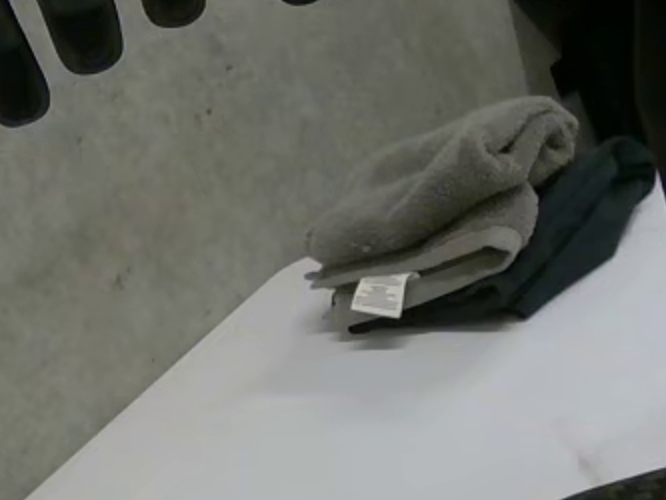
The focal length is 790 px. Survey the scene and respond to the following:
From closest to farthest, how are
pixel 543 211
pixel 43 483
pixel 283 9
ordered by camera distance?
pixel 543 211
pixel 43 483
pixel 283 9

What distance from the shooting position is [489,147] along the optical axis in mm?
556

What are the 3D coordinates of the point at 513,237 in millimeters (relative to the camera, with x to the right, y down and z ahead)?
(123, -8, 542)

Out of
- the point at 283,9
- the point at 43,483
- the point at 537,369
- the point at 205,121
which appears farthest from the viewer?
the point at 283,9

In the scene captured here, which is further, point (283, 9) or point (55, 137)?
point (283, 9)

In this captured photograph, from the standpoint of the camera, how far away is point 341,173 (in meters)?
1.124

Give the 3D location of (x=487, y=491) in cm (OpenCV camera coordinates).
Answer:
(8.0, 12.5, 40.1)

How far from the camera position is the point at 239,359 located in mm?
747

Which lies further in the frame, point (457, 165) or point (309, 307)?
point (309, 307)

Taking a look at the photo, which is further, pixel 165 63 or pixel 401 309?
pixel 165 63

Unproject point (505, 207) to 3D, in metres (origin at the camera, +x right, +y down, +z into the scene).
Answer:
(0.120, -0.029, 0.552)

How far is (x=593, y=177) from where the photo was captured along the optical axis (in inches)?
24.13

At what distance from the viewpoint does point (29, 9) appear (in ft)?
2.529

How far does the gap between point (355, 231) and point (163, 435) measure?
23.8 cm

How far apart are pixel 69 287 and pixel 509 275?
1.402 feet

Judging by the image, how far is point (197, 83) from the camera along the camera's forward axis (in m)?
0.934

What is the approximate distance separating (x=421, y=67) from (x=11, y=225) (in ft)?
2.689

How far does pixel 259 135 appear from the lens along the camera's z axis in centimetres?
100.2

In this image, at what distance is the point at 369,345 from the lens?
2.088ft

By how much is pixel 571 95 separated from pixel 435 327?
1414mm

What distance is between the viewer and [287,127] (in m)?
1.047

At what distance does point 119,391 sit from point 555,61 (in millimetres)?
1411

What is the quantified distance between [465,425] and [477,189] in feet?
0.562
